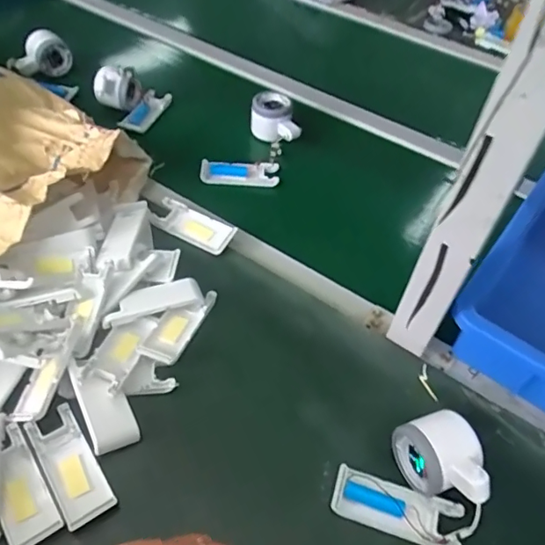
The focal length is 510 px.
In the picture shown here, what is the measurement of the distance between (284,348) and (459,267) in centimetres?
18.3

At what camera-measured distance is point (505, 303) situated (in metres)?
0.58

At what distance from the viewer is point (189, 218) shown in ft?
2.06

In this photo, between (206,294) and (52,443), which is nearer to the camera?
(52,443)

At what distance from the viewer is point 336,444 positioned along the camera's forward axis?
461 mm

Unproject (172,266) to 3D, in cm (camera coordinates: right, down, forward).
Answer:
(-11.1, -0.6, 57.1)

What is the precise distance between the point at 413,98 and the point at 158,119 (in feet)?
2.86

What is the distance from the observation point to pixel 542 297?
59.4cm

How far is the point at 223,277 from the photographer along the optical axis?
579 millimetres

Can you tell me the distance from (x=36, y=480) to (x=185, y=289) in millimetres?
224

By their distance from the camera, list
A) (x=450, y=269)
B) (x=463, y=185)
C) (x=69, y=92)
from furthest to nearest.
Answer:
1. (x=69, y=92)
2. (x=450, y=269)
3. (x=463, y=185)

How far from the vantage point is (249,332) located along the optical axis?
20.66 inches

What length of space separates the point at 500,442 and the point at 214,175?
1.551ft

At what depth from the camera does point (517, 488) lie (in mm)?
449

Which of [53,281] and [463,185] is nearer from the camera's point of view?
[463,185]

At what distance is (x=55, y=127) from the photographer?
63.9cm

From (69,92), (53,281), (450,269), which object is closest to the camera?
(450,269)

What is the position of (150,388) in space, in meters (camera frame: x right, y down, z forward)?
(-0.115, 0.109, 0.486)

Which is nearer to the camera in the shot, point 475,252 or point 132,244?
point 475,252

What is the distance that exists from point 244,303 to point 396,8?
0.97 metres

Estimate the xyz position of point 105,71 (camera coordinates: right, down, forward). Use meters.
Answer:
(-0.242, -0.291, 0.746)

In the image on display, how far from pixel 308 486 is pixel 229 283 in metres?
0.23

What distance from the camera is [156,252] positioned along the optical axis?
575 mm
